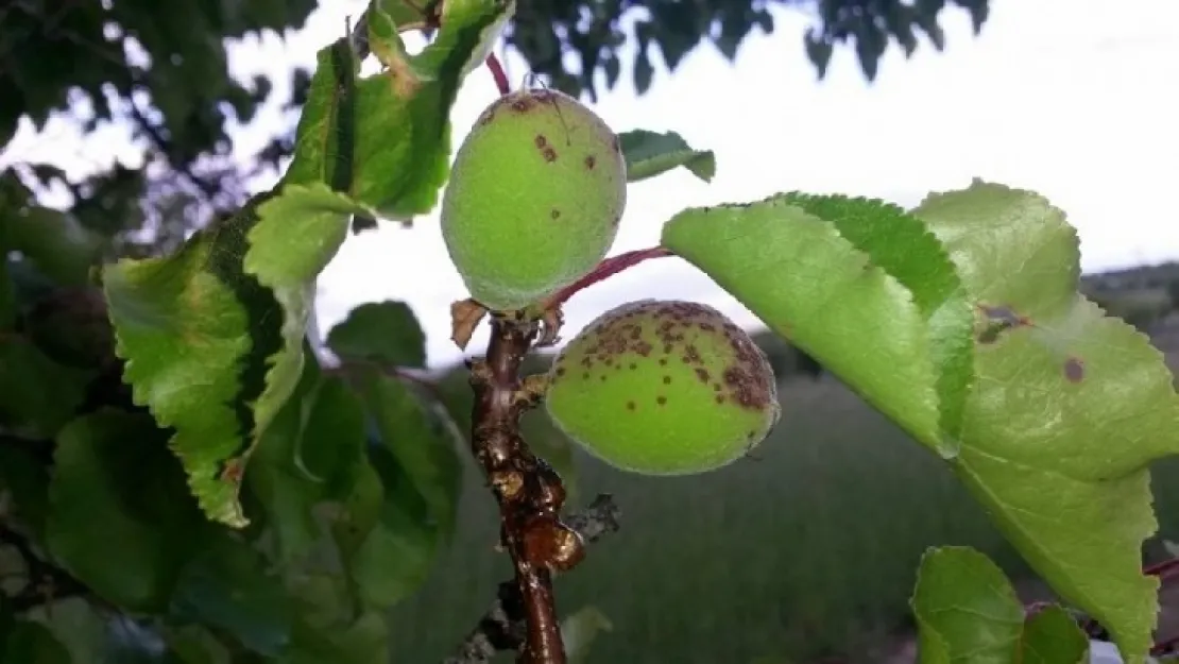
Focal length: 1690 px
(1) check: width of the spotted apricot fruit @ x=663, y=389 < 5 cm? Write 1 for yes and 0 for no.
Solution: 1
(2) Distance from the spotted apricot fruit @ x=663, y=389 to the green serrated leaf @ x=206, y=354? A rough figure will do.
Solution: approximately 6 cm
